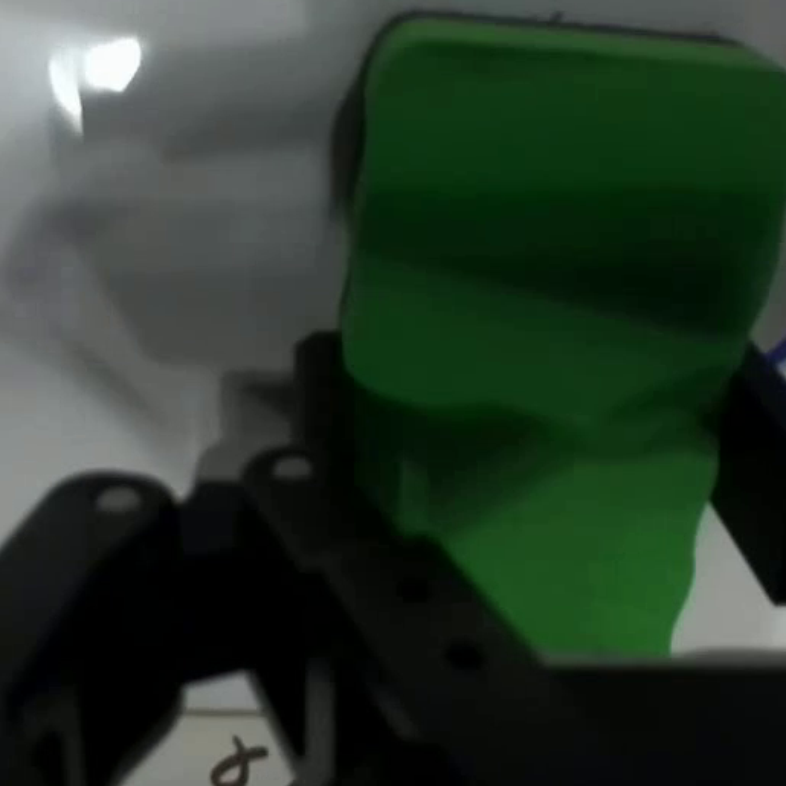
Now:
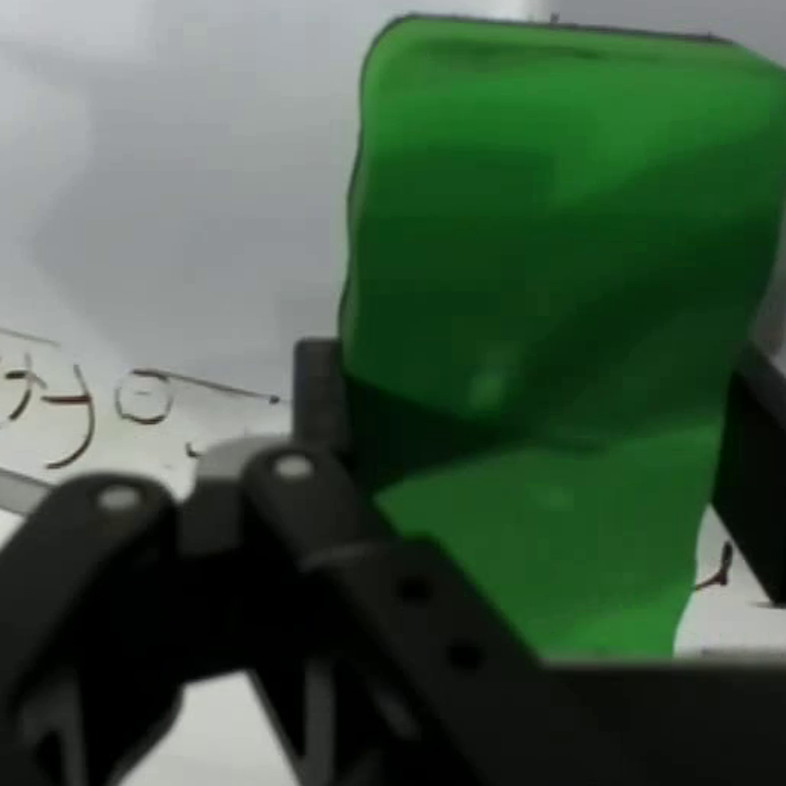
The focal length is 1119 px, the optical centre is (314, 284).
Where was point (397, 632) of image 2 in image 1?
on the gripper
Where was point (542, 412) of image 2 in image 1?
moved
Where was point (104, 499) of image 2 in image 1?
on the gripper
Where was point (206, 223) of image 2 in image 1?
hidden
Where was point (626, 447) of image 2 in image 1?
moved
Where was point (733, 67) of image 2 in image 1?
moved
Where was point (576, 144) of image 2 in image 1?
moved
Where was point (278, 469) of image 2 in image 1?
on the gripper
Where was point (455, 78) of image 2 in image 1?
moved
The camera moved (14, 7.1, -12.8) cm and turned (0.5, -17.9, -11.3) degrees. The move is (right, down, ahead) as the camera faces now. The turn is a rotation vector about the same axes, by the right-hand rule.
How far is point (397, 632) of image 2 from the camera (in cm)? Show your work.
In image 1: it moves with the camera, so can't triangulate
Depth by eye ≈ 9.0 cm
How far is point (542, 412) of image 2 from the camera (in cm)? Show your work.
In image 1: it moved, so can't triangulate
Depth by eye ≈ 15.2 cm
